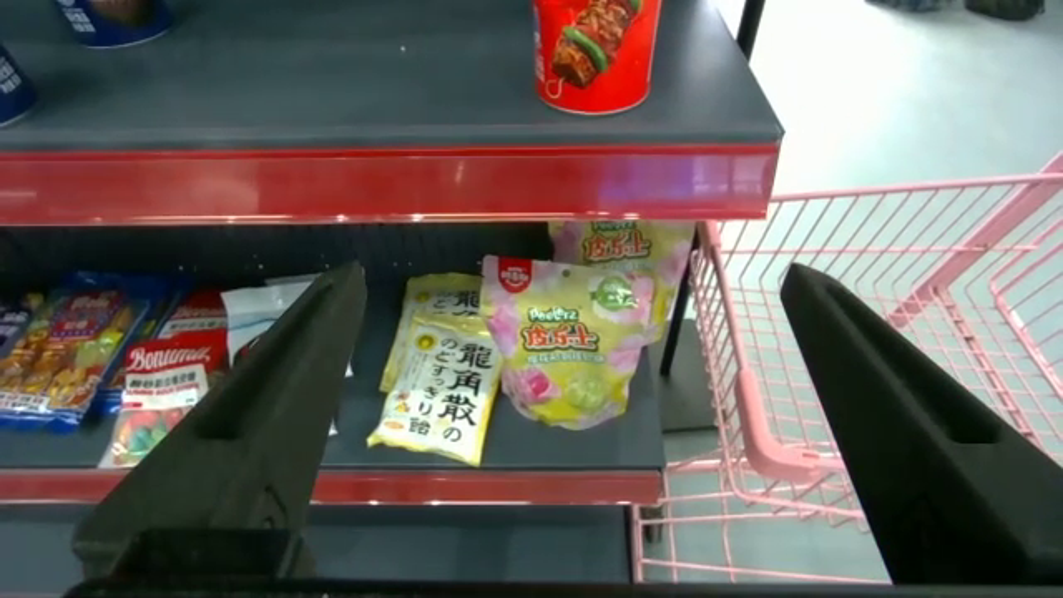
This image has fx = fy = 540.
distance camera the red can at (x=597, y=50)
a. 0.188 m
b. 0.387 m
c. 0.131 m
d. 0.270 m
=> d
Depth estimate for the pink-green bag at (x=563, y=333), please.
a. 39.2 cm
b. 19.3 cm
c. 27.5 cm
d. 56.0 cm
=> d
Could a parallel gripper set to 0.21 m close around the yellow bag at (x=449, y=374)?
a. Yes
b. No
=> a
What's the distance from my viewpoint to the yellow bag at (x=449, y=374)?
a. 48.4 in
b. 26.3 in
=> b
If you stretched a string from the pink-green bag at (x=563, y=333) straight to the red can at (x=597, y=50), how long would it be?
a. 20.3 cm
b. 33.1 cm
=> b
